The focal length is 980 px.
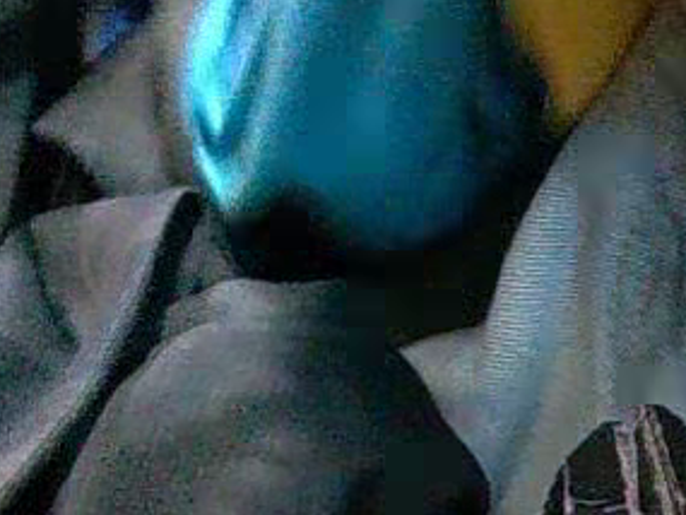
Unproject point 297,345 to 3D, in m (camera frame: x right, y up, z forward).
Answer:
(-0.006, -0.012, 0.136)

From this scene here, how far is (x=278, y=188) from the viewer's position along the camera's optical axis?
0.15m

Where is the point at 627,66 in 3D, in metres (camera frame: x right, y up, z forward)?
(0.034, 0.023, 0.115)

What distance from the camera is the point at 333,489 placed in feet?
0.39

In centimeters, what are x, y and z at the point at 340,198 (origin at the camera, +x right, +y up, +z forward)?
(0.0, 0.9, 15.2)

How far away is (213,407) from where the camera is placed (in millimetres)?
137

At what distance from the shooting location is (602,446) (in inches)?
3.45

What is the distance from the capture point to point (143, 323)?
0.16 metres

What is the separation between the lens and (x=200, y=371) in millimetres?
142

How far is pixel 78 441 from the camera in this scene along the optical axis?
0.15 meters

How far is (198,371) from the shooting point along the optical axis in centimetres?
14.2

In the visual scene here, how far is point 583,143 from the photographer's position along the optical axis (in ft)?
0.39
